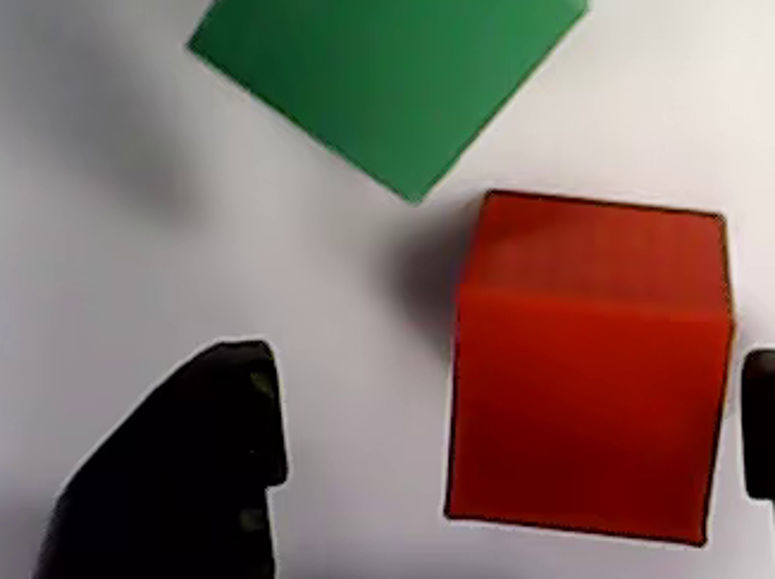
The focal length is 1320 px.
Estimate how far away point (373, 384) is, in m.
0.115
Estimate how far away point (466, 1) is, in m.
0.082
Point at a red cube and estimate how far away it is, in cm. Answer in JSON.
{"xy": [592, 346], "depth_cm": 9.0}
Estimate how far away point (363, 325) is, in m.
0.113
